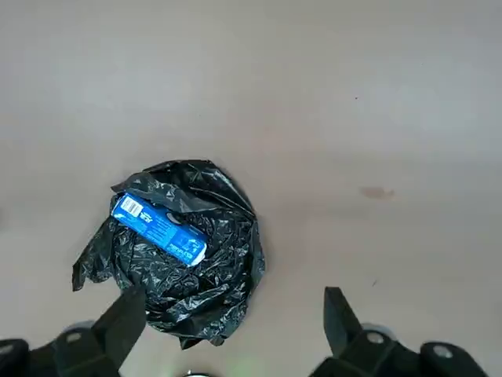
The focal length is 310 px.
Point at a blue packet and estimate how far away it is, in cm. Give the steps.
Location: (182, 241)
Edge pixels: (119, 201), (204, 255)
Span in the image = sqrt((204 - 119)^2 + (255 - 201)^2) = 101 px
Actual span: about 18.5 cm
Depth = focal length * actual span / span in the image = 310 * 18.5 / 101 = 56.8 cm
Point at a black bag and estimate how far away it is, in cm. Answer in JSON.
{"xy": [198, 302], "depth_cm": 63.2}
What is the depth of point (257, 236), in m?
0.60
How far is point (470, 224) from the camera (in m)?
0.64
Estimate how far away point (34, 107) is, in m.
0.57
